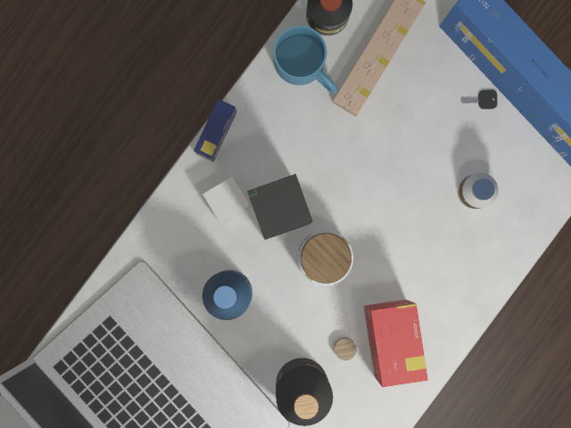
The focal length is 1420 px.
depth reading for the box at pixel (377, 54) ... 6.7 feet
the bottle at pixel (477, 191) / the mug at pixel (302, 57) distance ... 1.1 feet
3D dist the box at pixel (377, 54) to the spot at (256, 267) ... 1.2 feet
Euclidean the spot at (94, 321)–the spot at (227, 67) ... 3.0 feet
